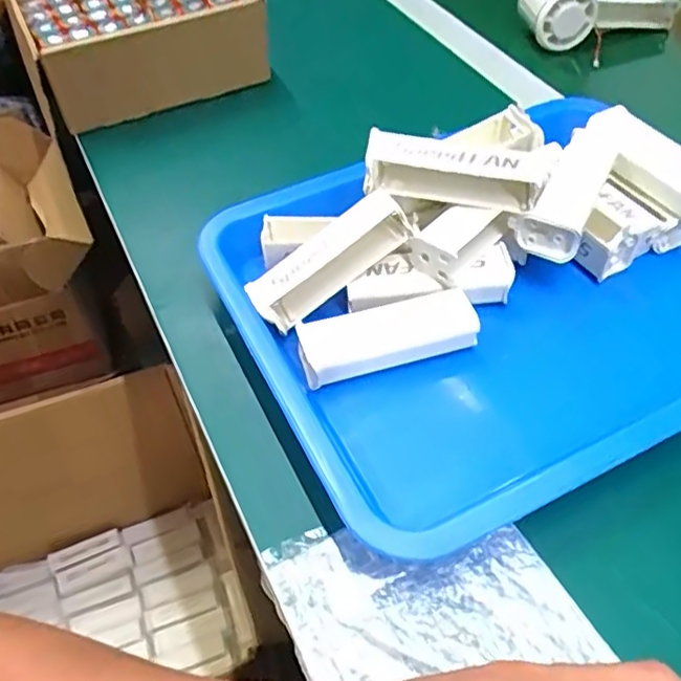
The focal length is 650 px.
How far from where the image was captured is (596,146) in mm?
434

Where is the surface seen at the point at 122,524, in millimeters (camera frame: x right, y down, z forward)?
(-345, 290, 1021)

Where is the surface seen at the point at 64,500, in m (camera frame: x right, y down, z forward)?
(-0.410, 0.237, 0.960)

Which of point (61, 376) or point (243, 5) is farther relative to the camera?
point (61, 376)

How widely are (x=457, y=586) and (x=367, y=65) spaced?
1.591 ft

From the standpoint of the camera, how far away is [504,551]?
0.310 meters

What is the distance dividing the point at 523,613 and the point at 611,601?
0.154ft

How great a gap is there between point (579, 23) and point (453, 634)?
573 mm

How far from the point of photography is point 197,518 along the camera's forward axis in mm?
1020

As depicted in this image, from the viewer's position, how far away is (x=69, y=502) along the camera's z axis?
3.169ft

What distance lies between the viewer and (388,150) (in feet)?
1.229

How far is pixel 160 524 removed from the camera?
1.020 m

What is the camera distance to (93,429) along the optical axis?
88.0 cm

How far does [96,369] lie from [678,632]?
29.62 inches

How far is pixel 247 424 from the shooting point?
2.876 feet

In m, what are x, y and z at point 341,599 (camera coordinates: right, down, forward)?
(0.000, 0.119, 0.297)

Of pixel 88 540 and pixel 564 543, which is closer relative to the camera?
pixel 564 543

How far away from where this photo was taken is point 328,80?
0.604 meters

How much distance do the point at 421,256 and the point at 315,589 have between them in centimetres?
19.3

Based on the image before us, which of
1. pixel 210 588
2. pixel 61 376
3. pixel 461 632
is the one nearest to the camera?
pixel 461 632

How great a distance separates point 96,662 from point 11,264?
0.503 meters

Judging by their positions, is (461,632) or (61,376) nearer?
(461,632)

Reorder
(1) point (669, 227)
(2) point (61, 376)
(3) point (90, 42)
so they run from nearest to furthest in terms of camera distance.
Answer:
(1) point (669, 227) → (3) point (90, 42) → (2) point (61, 376)
